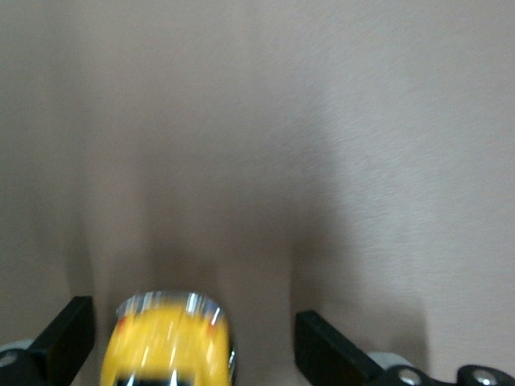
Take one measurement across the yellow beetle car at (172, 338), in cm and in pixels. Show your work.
Physical size ≈ 4.1 cm
Opposite edges: (110, 338), (230, 338)
Size in the image = 230 − 110 = 120 px
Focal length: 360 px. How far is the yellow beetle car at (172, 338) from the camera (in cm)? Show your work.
Distance from the camera = focal length × physical size ÷ size in the image = 360 × 4.1 ÷ 120 = 12.3 cm
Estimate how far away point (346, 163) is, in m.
0.13
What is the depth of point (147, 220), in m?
0.14
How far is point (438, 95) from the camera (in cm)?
13.0
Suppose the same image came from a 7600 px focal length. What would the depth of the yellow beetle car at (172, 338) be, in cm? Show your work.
Distance from the camera = focal length × physical size ÷ size in the image = 7600 × 4.1 ÷ 120 = 259.7 cm
